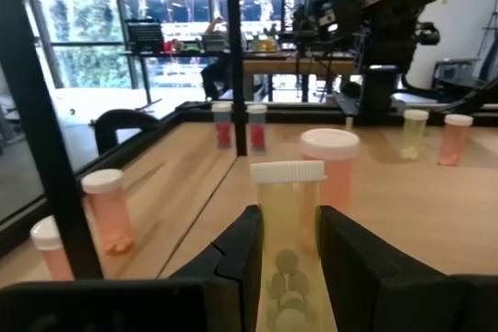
Measuring distance in pixels from the image's bottom edge, which of the pale-pill bottle near (102,181) or the white round cap near (45,235) is closer?
1: the pale-pill bottle
2: the white round cap
2
If a curtain were drawn across the photo starting from the left edge, would the white round cap near (45,235) be hidden before the centre is?
1: yes
2: no
1
Which way should the camera pan to push the pale-pill bottle near (102,181) out of the frame as quickly as possible: left or right?
1: left
2: right
2
Should a person facing the camera turn left to look at the pale-pill bottle near (102,181)?
1: no
2: yes
1
